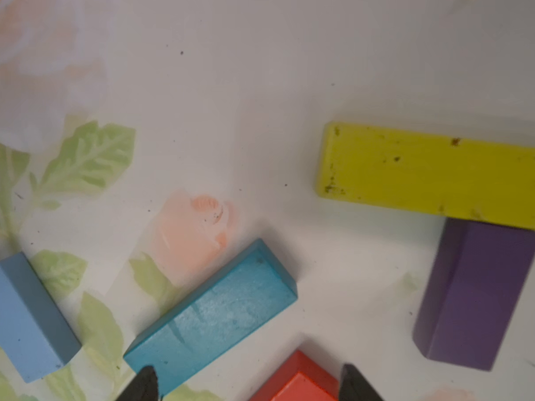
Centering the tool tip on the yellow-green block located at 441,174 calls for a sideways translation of 7.6 cm to the right.
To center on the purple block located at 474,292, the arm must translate right.
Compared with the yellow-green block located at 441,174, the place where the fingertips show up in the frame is lower.
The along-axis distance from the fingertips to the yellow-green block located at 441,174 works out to 4.8 cm.
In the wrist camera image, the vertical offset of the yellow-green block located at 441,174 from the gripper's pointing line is 4.5 cm up.
